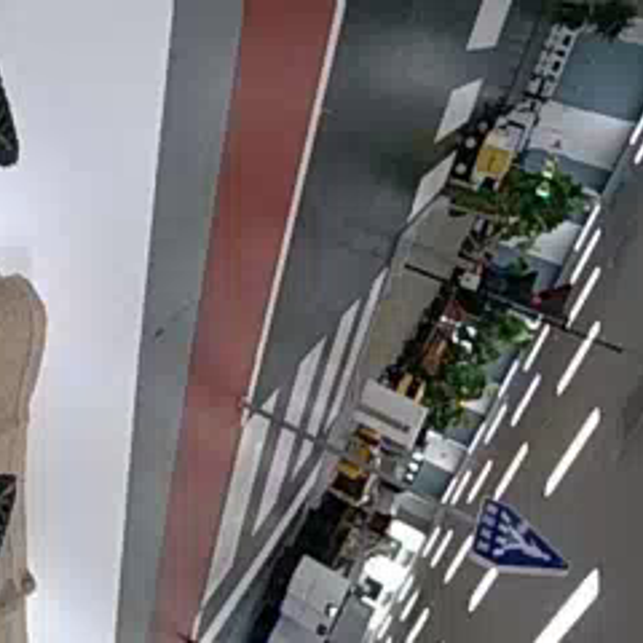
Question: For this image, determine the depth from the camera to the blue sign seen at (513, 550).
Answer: 119.5 in, roughly.

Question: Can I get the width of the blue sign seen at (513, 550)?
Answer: Close to 17.9 in.

